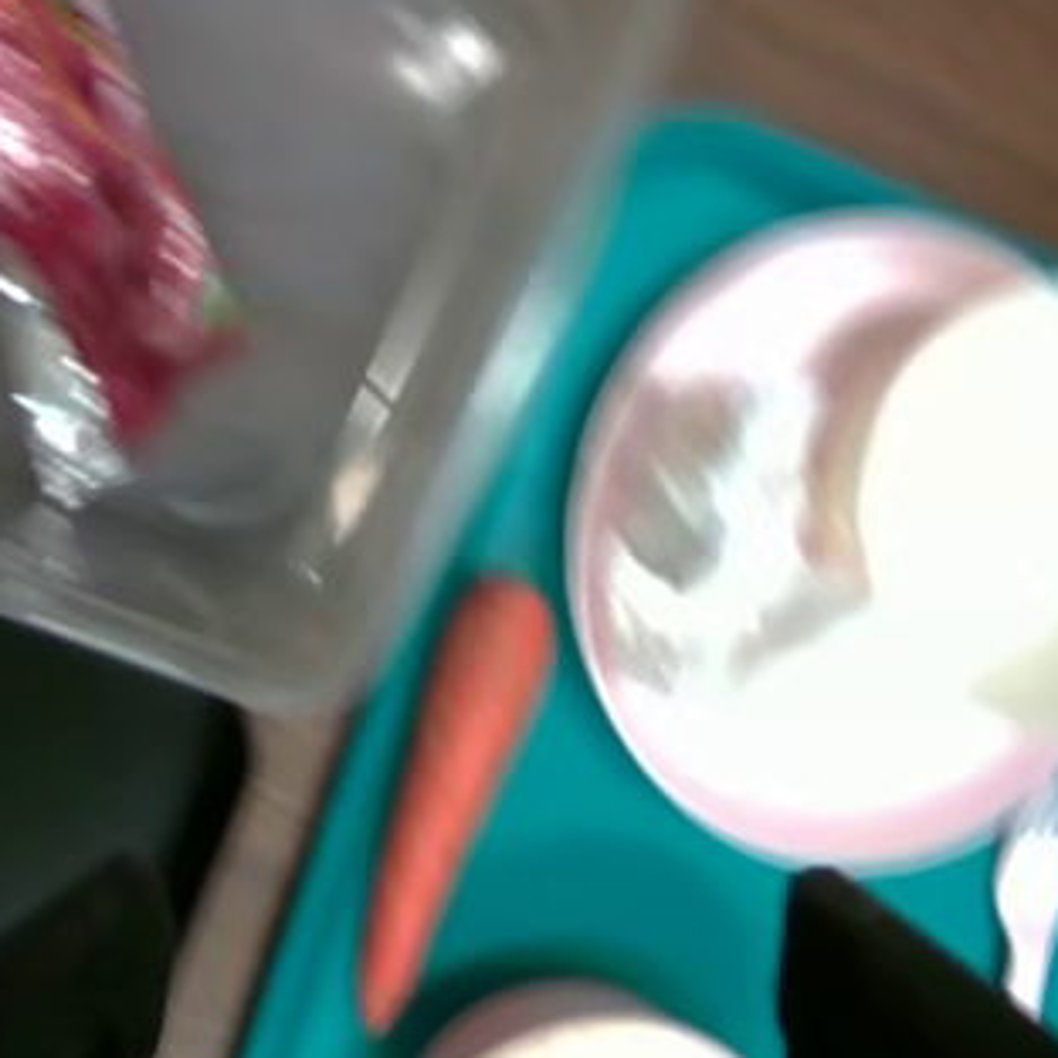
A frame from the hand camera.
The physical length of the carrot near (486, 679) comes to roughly 12.8 centimeters.
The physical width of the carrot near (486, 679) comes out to 2.4 centimeters.
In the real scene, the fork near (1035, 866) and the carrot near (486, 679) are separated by 20.0 centimeters, point to point.
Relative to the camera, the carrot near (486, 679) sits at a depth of 29.1 centimeters.
